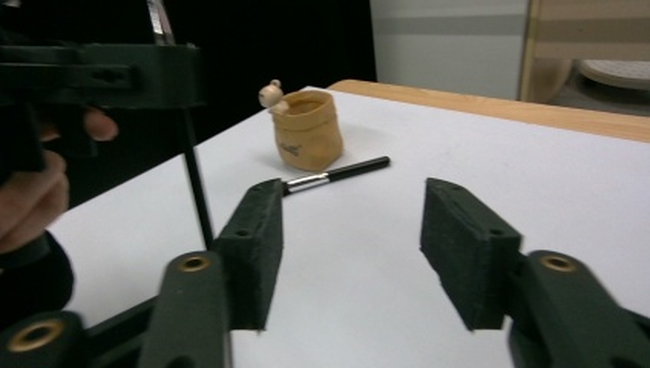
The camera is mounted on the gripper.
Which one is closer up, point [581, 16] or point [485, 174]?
point [485, 174]
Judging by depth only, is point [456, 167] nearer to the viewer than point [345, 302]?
nope
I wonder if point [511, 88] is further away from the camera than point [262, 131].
yep
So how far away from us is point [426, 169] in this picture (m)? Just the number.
0.360
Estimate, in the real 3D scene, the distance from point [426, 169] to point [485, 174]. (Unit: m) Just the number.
0.058
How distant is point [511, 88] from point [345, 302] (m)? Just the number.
1.446
